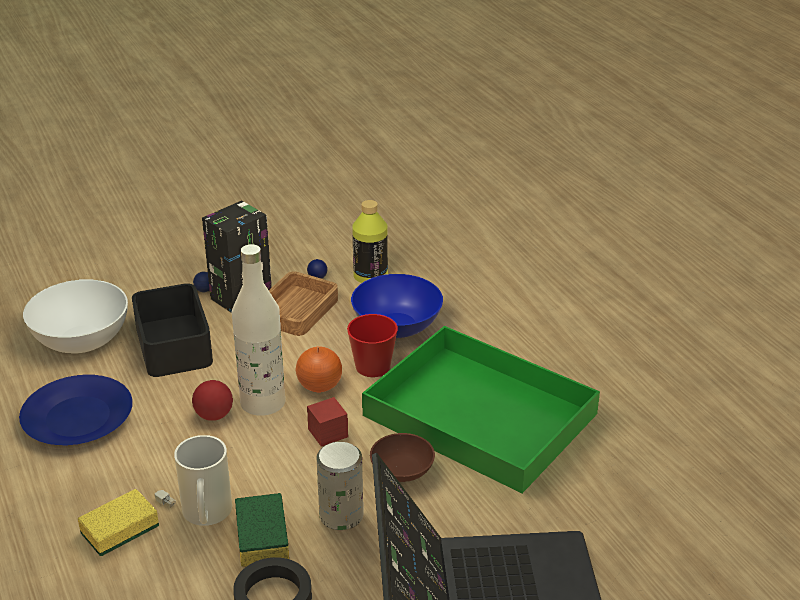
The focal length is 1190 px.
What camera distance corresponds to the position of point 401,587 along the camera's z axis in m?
1.478

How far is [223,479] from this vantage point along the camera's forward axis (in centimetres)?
174.6

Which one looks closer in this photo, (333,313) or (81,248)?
(333,313)

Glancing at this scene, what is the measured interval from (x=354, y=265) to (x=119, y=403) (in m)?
0.550

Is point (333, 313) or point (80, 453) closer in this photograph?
point (80, 453)

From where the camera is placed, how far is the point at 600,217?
2.520 m

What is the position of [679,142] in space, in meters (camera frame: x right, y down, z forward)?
(0.658, -0.371, 2.808)

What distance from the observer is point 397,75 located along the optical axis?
312.5 cm

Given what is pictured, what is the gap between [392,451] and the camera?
6.213 ft

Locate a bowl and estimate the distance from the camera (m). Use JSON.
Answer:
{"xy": [405, 455], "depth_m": 1.893}

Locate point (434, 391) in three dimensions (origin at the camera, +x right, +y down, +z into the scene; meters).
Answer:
(0.059, 0.156, 2.030)

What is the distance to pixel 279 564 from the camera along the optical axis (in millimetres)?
1676

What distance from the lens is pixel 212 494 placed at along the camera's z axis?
5.716 ft

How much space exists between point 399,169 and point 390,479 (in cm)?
118.9

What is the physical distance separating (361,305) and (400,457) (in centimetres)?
39.4

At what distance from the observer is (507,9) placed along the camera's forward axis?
352.0cm

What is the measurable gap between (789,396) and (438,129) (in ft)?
3.818

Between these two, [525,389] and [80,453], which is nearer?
[80,453]
